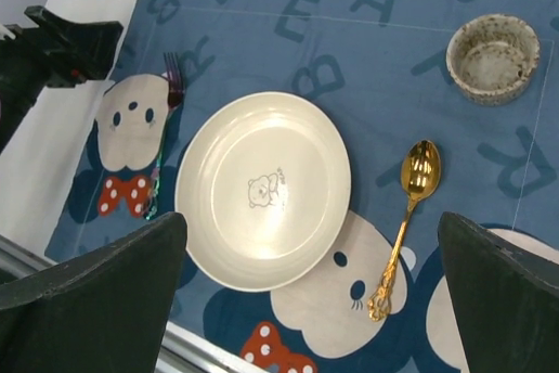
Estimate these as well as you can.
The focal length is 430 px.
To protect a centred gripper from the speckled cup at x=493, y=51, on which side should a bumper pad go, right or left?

right

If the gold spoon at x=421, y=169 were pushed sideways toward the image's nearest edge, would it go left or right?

right

